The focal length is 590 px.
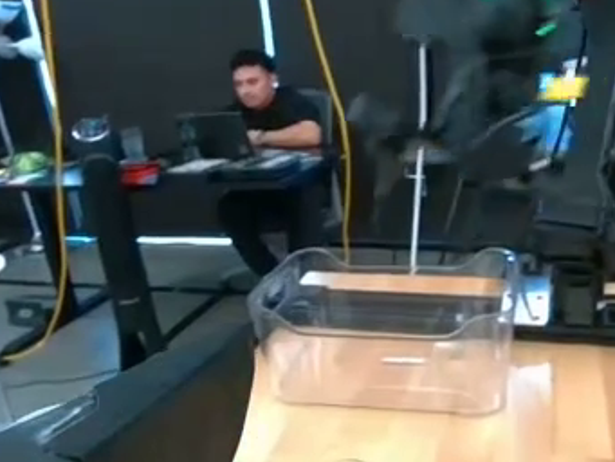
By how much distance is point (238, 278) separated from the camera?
3.212 meters

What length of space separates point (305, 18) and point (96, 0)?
3.931 ft

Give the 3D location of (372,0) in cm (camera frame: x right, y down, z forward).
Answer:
(32.0, -110.7, 282.6)

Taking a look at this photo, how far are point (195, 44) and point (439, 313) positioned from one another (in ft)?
9.294

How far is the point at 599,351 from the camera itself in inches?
23.11

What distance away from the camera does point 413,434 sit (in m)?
0.505

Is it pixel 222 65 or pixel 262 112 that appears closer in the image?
pixel 262 112

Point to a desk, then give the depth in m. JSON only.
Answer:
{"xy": [179, 174], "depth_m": 2.275}

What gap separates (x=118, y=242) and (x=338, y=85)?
1.385 meters

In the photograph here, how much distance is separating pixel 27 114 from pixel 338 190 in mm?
2074

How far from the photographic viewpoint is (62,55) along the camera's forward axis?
352.2 cm

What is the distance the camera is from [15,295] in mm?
3411

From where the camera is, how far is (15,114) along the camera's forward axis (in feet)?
12.412

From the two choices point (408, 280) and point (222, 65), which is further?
point (222, 65)

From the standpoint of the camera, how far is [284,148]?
2.667 meters

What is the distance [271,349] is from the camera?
564mm

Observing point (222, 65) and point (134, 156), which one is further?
point (222, 65)

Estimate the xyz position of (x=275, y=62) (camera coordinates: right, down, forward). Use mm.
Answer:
(-156, -872, 3096)
